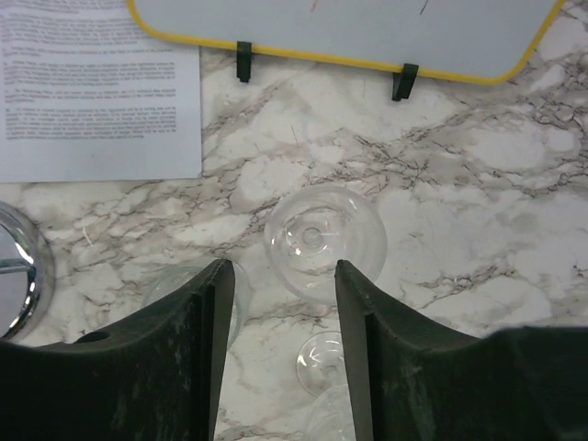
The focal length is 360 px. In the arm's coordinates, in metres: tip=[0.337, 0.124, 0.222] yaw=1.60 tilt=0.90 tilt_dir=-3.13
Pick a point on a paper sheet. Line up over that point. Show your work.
Paper sheet: pixel (101, 98)
Going straight down, the gripper lands at: (288, 250)
Offset right in the picture ≈ -0.178 m
Offset up in the picture ≈ 0.149 m
Picture right, in the arm's axes = (cos(yaw), sin(yaw)) = (cos(1.60), sin(1.60)) = (-0.029, 1.000)
Picture up, in the arm's axes = (-sin(yaw), cos(yaw)) = (-1.000, -0.029)
Move = offset right × picture right + offset up × picture up = -0.178 × (-0.029, 1.000) + 0.149 × (-1.000, -0.029) = (-0.144, -0.182) m
Target = tip + move = (0.337, 0.124) + (-0.144, -0.182) = (0.193, -0.058) m
Length of the move = √((-0.144)² + (-0.182)²) = 0.232 m
Lined up to begin with (within 0.02 m)? 0.232 ≥ 0.02, so no
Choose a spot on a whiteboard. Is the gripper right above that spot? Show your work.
Whiteboard: pixel (479, 41)
Going straight down, the gripper lands at: (288, 250)
Offset right in the picture ≈ 0.166 m
Offset up in the picture ≈ 0.176 m
Picture right, in the arm's axes = (cos(yaw), sin(yaw)) = (cos(1.60), sin(1.60)) = (-0.029, 1.000)
Picture up, in the arm's axes = (-sin(yaw), cos(yaw)) = (-1.000, -0.029)
Move = offset right × picture right + offset up × picture up = 0.166 × (-0.029, 1.000) + 0.176 × (-1.000, -0.029) = (-0.181, 0.161) m
Target = tip + move = (0.337, 0.124) + (-0.181, 0.161) = (0.156, 0.285) m
Length of the move = √((-0.181)² + 0.161²) = 0.242 m
Lined up (within 0.02 m)? 0.242 ≥ 0.02, so no
